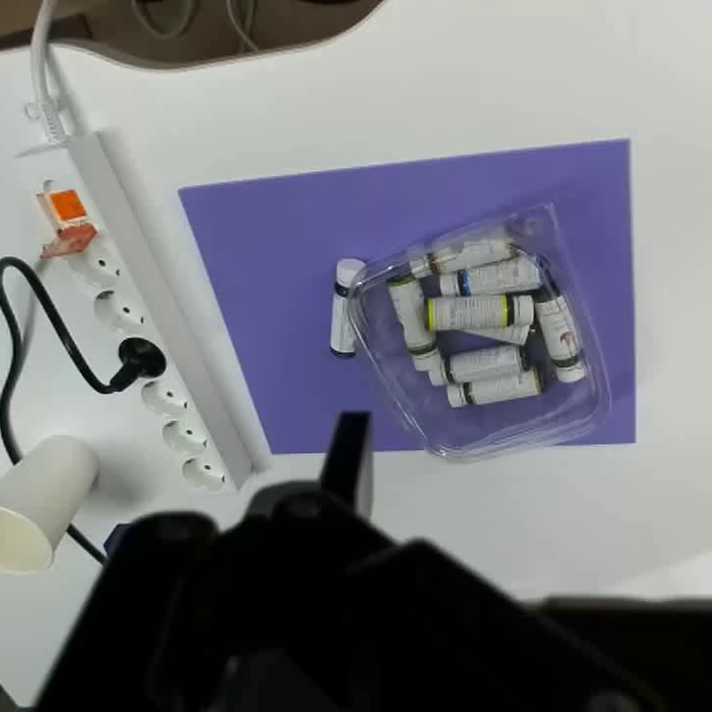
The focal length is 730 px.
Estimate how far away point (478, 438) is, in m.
0.623
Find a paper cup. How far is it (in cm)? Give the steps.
Location: (37, 494)
Edge pixels: (7, 472), (62, 536)
Size in the image = √((62 − 7)² + (536 − 472)²) = 84 px
Physical size ≈ 7.7 cm
Distance from the camera = focal length × physical size / size in the image = 730 × 7.7 / 84 = 66.9 cm
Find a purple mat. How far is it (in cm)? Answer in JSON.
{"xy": [274, 247], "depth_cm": 56.3}
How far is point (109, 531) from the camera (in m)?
0.782
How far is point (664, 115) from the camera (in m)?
0.476
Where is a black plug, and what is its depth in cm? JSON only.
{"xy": [138, 358], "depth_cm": 59.3}
